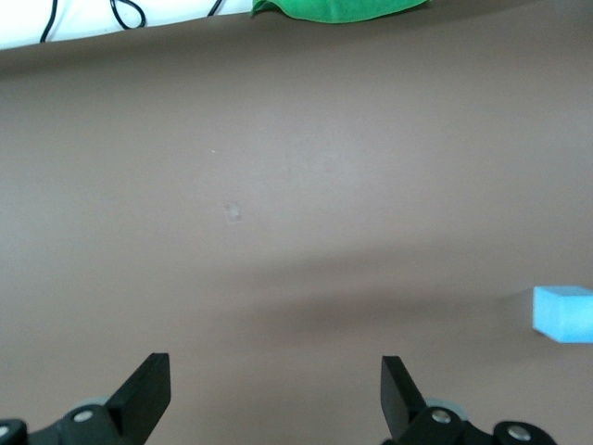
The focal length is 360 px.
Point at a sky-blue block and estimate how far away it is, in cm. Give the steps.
Location: (562, 308)
Opposite edges: (562, 286), (562, 342)
Size in pixels = 342 - 286 = 56 px
True size ≈ 7.6 cm
Depth = focal length · true size / size in pixels = 360 · 7.6 / 56 = 48.9 cm
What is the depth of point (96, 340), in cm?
54.1
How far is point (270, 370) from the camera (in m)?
0.53
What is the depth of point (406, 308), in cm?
51.6
